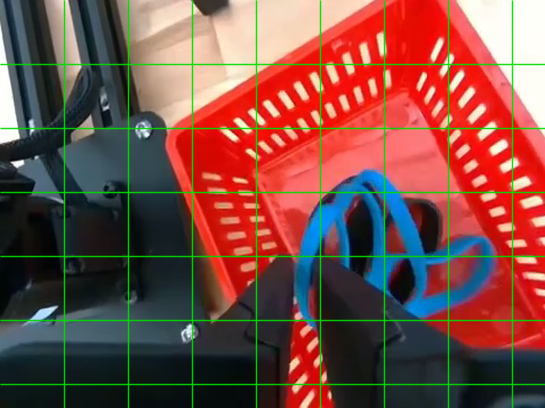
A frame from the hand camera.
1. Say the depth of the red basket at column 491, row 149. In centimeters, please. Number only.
13.1
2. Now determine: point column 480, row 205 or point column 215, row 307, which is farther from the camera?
point column 215, row 307
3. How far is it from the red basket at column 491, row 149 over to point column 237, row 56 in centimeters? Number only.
13.7
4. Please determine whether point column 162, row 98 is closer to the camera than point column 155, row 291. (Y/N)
N
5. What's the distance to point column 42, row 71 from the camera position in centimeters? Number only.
23.3
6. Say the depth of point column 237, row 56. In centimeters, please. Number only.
20.5
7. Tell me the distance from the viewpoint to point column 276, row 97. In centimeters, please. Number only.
14.9
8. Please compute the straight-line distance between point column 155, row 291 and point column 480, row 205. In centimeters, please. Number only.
15.7
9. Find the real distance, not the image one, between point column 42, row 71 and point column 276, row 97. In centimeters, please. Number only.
17.7
